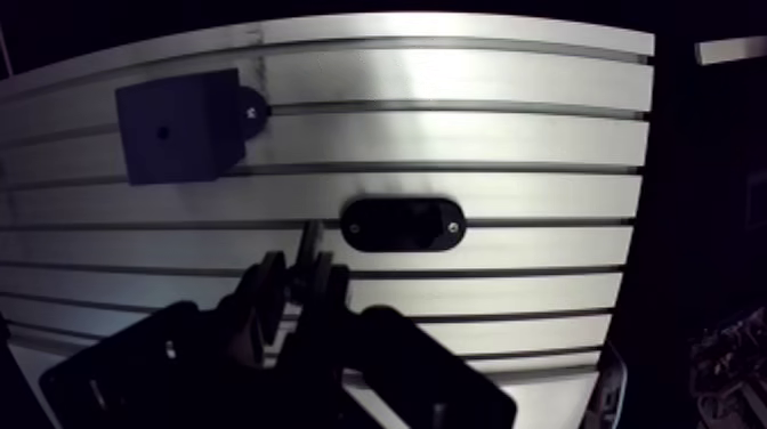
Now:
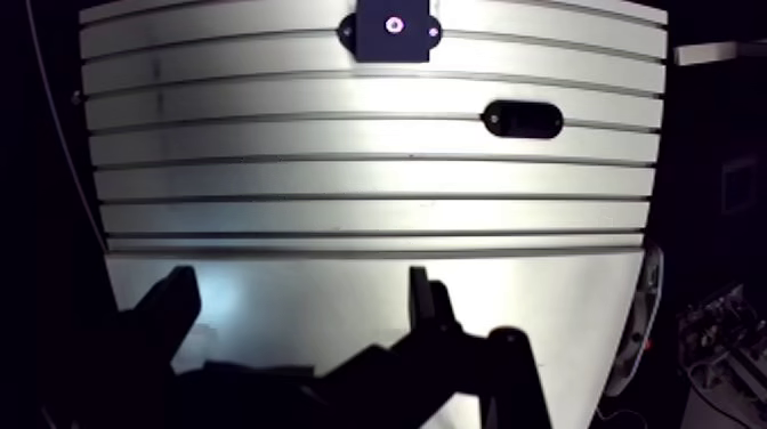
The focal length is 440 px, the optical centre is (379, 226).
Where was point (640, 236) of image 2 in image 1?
[597, 354]
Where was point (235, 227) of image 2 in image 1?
[101, 332]
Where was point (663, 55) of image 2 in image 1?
[649, 105]
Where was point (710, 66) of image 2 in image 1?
[737, 64]
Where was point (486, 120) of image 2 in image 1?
[345, 229]
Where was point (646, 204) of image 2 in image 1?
[608, 318]
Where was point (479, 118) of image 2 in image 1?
[341, 223]
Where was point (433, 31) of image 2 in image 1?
[252, 111]
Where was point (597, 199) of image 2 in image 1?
[531, 316]
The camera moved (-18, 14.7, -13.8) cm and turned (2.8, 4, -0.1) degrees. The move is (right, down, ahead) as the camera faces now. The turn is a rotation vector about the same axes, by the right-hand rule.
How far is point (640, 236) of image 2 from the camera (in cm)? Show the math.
Match in image 1: (597, 354)
Lens distortion: too large to triangulate
Depth by eye ≈ 57.0 cm
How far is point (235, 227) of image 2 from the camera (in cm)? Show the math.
Match in image 1: (101, 332)
Lens distortion: too large to triangulate
Depth by eye ≈ 54.8 cm
